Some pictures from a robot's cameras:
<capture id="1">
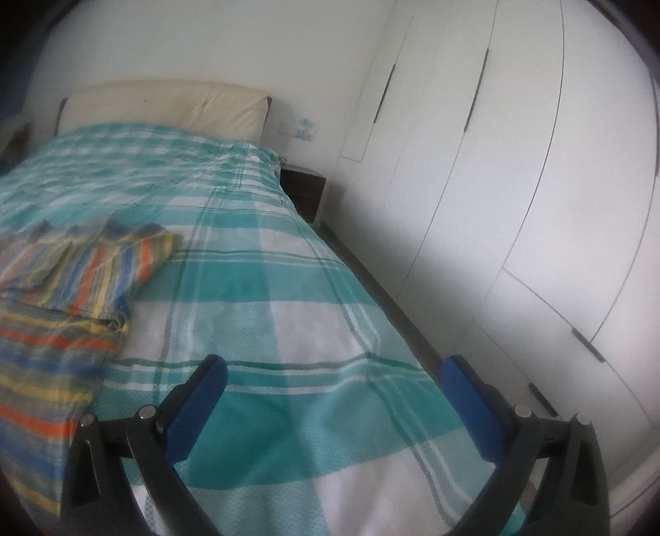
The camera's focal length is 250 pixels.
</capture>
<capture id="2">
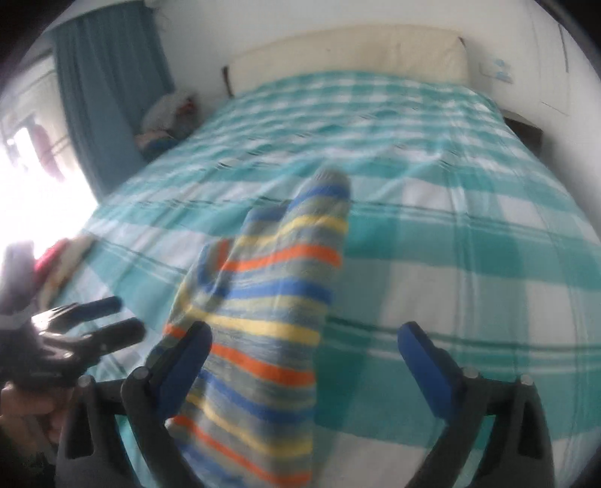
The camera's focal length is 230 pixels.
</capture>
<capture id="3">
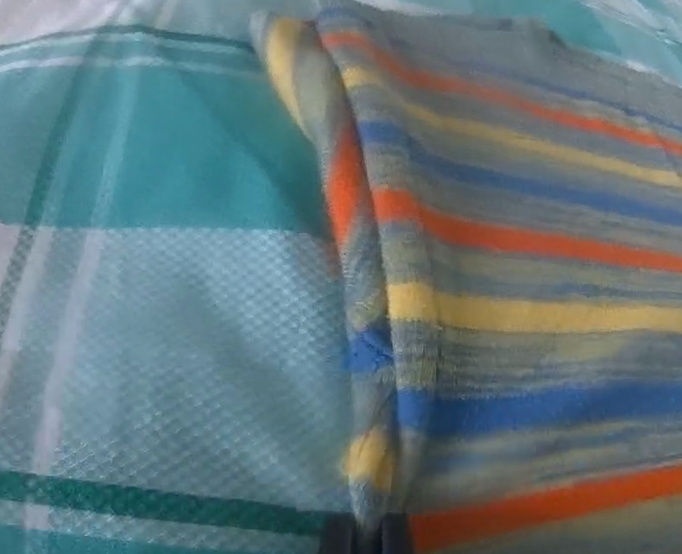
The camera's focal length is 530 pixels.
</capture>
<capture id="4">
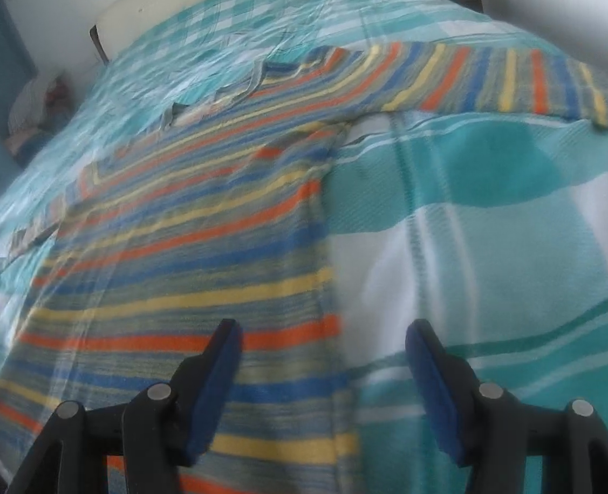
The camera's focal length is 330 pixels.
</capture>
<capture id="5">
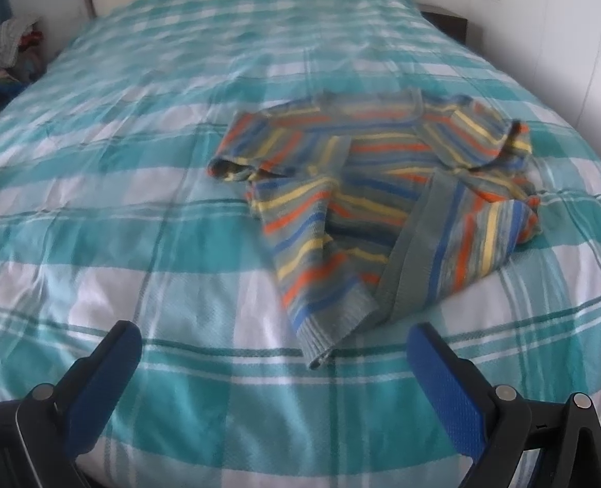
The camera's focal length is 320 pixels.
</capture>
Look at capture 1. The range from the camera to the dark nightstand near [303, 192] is 59.4 inches.
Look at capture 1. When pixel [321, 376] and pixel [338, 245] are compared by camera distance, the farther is pixel [338, 245].
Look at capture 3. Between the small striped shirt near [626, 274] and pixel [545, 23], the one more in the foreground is the small striped shirt near [626, 274].
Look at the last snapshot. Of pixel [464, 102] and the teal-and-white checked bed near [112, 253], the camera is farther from pixel [464, 102].
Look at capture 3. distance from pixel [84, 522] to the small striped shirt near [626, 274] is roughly 6.8 inches
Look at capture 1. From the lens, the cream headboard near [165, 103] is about 39.0 inches away.
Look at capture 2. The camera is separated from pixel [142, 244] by 14.8 inches.
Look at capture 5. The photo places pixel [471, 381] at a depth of 3.0 inches.
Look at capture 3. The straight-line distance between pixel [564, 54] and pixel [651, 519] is 9.3 inches.
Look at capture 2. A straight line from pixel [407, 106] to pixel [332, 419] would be 40.6 inches long.
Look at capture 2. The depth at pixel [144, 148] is 58.2 inches.
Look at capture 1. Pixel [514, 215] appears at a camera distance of 25.2 inches.
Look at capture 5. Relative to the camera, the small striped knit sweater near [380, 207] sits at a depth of 12.6 inches.
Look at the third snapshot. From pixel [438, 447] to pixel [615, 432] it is 2.1 inches.
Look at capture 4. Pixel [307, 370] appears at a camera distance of 5.2 inches.
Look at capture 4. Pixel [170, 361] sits 6.4 inches from the camera.
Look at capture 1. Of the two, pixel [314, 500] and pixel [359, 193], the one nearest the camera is pixel [314, 500].
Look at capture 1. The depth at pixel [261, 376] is 6.7 inches.
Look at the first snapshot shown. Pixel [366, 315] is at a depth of 10.5 inches.
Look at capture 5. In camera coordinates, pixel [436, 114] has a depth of 17.3 inches.
